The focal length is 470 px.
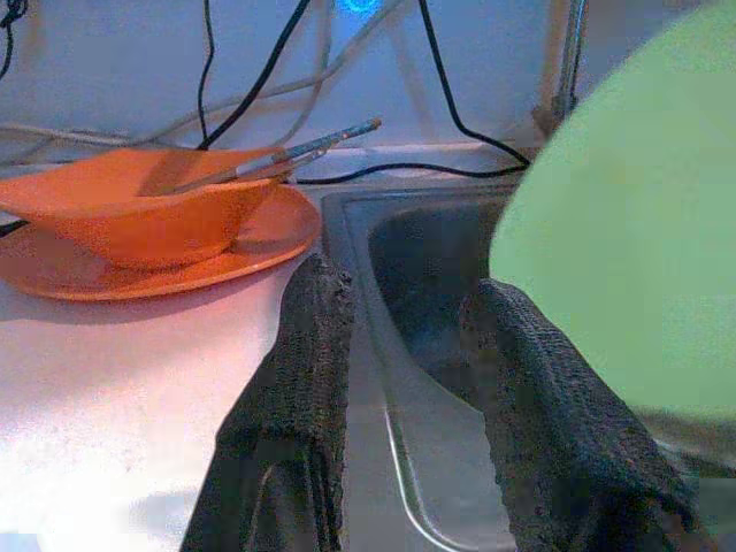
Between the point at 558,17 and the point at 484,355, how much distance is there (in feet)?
1.714

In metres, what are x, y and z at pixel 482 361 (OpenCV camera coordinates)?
(0.022, 0.016, 0.091)

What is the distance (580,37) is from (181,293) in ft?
1.472

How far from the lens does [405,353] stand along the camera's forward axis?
232 millimetres

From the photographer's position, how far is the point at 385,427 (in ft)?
0.604

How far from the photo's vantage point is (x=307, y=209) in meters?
0.403

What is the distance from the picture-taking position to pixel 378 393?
7.98 inches

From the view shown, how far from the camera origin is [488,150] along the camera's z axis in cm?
53.5

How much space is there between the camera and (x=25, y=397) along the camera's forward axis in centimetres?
21.0

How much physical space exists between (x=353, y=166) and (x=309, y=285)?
0.459 metres

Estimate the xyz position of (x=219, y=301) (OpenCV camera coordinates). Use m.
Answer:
(-0.092, 0.012, 0.286)

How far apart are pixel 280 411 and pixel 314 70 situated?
0.482 m

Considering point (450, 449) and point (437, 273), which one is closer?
point (450, 449)

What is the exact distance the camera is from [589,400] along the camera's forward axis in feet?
0.208

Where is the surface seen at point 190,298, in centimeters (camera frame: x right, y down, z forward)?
(-11.1, 1.0, 28.9)

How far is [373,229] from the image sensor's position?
1.338 feet

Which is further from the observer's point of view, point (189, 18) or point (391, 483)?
point (189, 18)

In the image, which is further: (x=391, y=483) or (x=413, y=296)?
(x=413, y=296)

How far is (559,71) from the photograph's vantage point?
497 mm

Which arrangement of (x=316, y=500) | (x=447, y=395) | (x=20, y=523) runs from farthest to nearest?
(x=447, y=395)
(x=20, y=523)
(x=316, y=500)

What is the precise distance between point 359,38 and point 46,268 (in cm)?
35.5

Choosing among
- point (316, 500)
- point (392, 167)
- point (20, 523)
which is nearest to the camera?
point (316, 500)
